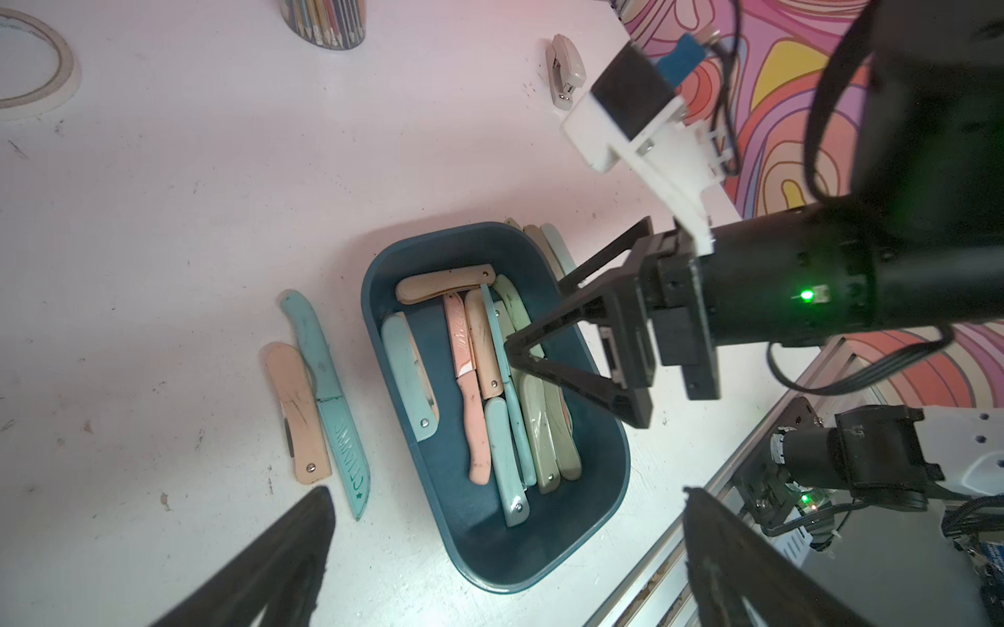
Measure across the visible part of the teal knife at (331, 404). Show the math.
True size ≈ 16.2 cm
Edges: (292, 291), (366, 505)
Size in pixels = √((366 − 292)² + (505 − 291)²) = 226 px
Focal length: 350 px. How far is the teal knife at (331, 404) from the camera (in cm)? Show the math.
Distance = focal length × true size / size in pixels = 350 × 16.2 / 226 = 25.1 cm
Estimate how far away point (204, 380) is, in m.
0.24
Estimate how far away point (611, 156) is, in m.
0.15
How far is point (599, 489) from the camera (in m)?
0.28
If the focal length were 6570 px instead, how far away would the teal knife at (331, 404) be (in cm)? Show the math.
Distance = focal length × true size / size in pixels = 6570 × 16.2 / 226 = 470.9 cm
